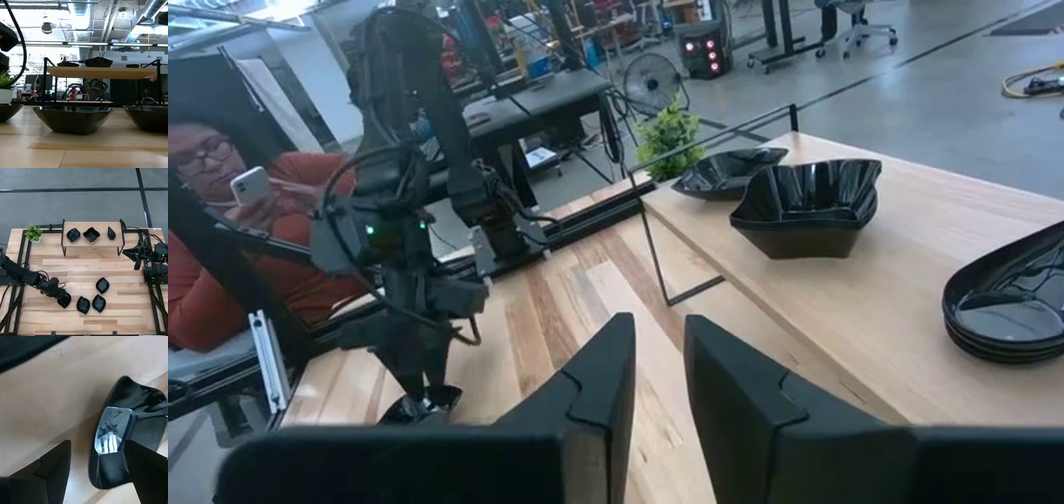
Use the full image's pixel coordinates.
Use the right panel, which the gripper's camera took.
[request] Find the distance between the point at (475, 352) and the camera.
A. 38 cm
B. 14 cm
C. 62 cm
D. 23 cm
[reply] C. 62 cm
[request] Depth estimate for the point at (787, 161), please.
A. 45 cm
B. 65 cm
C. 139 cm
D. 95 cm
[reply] A. 45 cm
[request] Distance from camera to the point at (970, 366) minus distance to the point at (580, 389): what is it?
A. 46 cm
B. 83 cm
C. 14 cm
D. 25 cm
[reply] C. 14 cm
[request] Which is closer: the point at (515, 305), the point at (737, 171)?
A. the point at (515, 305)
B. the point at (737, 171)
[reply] B. the point at (737, 171)
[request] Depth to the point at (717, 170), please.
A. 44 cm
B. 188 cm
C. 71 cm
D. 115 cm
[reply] A. 44 cm
